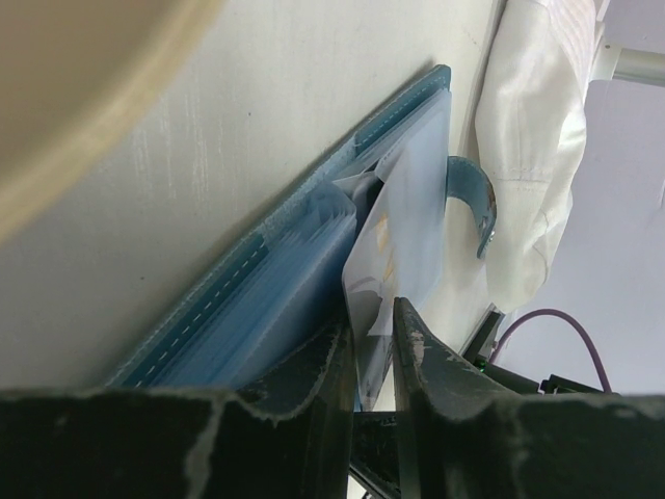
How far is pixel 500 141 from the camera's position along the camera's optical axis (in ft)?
0.664

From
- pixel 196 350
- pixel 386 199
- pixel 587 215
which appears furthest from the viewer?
pixel 587 215

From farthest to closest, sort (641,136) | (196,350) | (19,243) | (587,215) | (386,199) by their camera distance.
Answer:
(587,215) → (641,136) → (386,199) → (196,350) → (19,243)

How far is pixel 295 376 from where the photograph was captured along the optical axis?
0.084 m

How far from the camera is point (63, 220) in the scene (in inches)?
2.65

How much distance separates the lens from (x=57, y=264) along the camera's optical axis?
6.8 centimetres

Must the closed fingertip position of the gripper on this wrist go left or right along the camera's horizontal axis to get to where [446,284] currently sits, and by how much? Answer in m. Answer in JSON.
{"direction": "right", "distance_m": 0.054}

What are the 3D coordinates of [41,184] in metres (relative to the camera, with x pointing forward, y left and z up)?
(0.063, 0.038, 0.009)

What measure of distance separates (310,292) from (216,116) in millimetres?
45

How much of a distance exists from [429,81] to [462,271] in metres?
0.160

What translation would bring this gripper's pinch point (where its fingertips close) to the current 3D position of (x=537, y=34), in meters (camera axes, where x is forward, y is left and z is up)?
(0.048, -0.081, 0.118)

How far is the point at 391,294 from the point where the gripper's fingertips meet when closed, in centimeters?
0.9

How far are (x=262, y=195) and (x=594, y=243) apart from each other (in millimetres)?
599

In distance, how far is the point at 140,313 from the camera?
3.27 inches

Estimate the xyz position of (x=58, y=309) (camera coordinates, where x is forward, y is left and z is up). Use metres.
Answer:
(0.070, 0.040, -0.009)

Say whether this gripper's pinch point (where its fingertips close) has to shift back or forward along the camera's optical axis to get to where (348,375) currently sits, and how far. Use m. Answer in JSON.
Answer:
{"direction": "back", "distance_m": 0.031}

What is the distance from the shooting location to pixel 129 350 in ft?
0.273

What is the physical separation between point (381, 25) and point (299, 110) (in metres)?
0.040

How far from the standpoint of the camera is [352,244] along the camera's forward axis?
0.120 meters

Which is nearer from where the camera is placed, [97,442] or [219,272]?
[97,442]

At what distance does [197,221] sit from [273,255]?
21mm

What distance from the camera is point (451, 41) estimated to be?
0.535 ft

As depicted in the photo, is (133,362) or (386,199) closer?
(133,362)

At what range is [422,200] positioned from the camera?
160 millimetres

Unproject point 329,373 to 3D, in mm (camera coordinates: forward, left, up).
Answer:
(86, 0, -24)

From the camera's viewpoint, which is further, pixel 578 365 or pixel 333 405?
pixel 578 365

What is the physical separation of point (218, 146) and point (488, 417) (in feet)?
0.228
